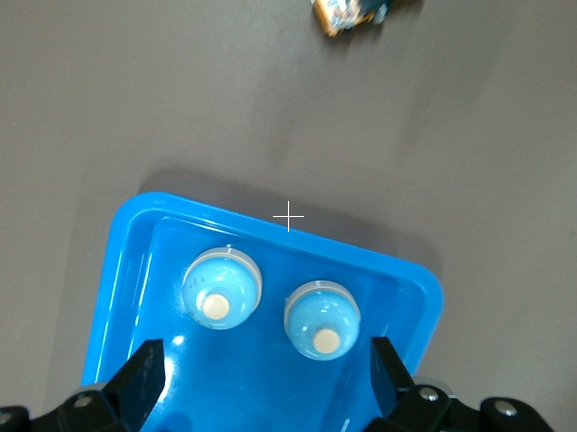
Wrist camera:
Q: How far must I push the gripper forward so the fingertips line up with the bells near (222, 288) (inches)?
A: approx. 3.6 in
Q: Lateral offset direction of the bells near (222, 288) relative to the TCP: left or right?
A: left
